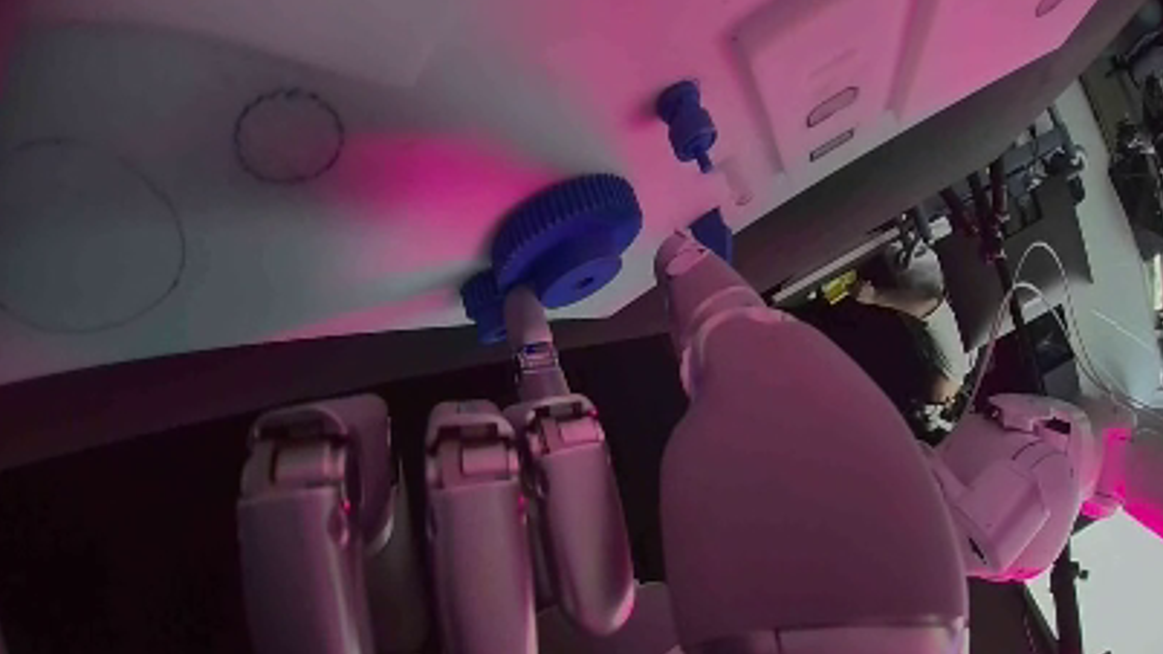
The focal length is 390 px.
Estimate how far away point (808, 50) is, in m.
0.09
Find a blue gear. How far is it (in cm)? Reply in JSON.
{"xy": [565, 241], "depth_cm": 13.3}
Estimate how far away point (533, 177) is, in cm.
11.3
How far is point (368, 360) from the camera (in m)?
0.18
